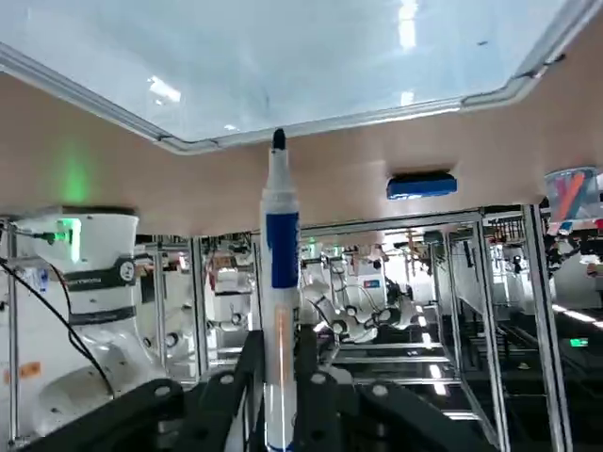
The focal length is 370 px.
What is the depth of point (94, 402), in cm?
60.8
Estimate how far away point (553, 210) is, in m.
0.706
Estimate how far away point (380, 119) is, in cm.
30.2
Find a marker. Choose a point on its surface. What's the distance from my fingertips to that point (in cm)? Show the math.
Where the fingertips would meet: pixel (283, 349), depth: about 15.6 cm
Marker: pixel (279, 211), depth: about 12.8 cm
Ahead = object depth - fingertip depth = 12.8 - 15.6 = -2.8 cm
Right of the fingertips: about 0.0 cm
Down from the fingertips: about -5.8 cm
Total distance = sqrt(ahead^2 + right^2 + down^2) = sqrt((-2.8)^2 + 0.0^2 + (-5.8)^2) = 6.4 cm
